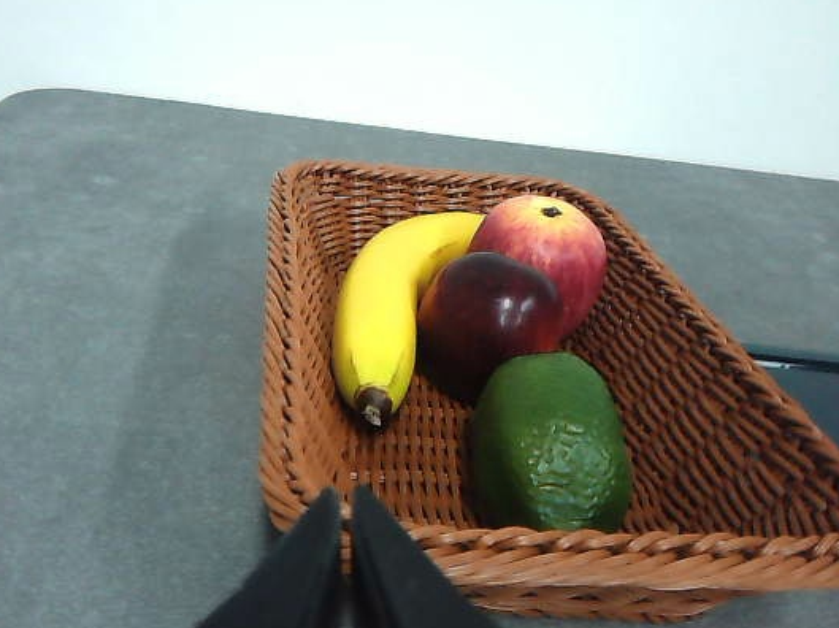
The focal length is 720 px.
How much further along its pointing direction must the tool tip go to reach the level of the wicker basket at (297, 430) (m)? No need to be exact. about 0.09 m
how much distance between gripper fingers and the dark maroon fruit at (489, 313)
Use m. No need to be exact. about 0.19 m
Is the wicker basket at (297, 430) right of the gripper or left of it? left
